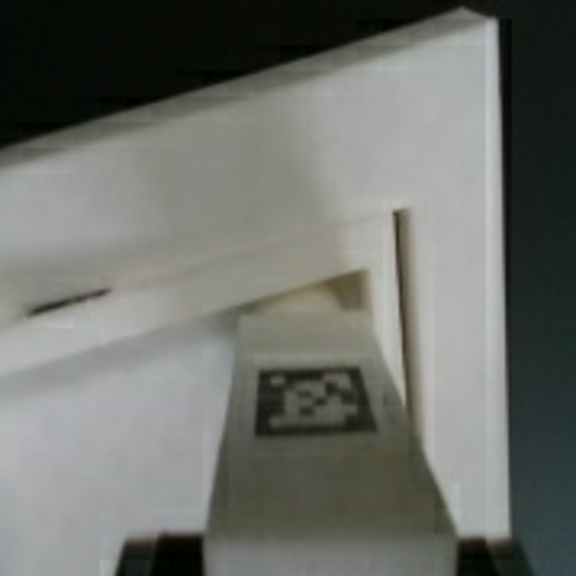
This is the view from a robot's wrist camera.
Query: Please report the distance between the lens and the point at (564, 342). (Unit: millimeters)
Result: 153
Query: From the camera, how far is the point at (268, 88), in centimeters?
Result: 11.8
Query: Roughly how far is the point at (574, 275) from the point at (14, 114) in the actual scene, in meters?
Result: 0.163
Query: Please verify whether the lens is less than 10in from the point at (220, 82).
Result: Yes
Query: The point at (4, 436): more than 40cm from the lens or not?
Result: No
